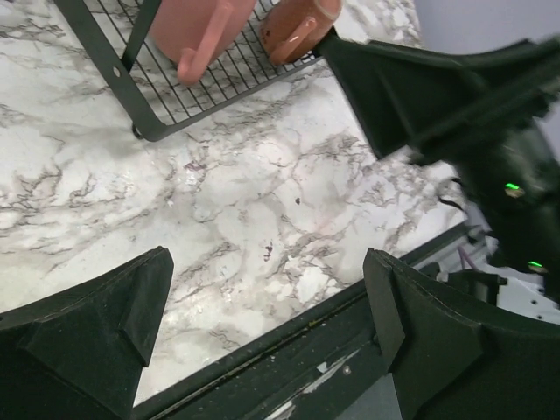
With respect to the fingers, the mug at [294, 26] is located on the right.
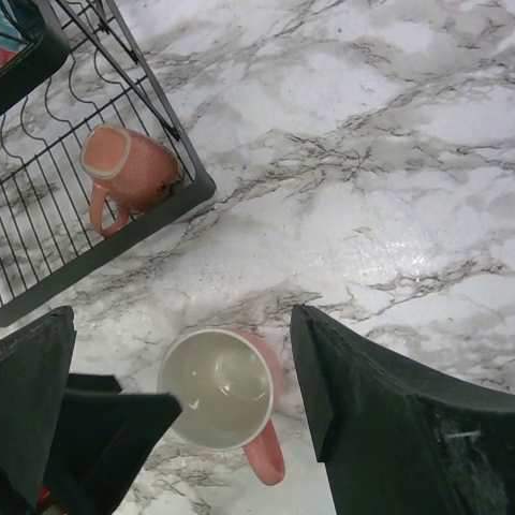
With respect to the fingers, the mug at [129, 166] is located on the left.
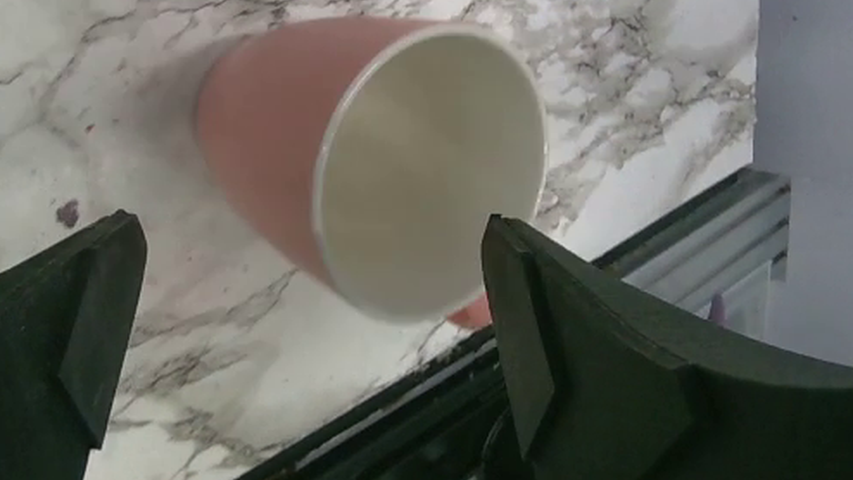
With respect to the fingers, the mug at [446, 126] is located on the right.
